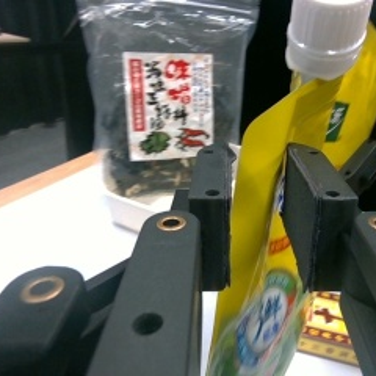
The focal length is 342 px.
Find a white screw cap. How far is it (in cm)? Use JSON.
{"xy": [326, 35], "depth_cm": 10.1}
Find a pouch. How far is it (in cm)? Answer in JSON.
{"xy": [271, 259], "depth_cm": 13.7}
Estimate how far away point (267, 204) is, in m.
0.11
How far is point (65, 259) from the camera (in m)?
0.37
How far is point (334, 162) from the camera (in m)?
0.18
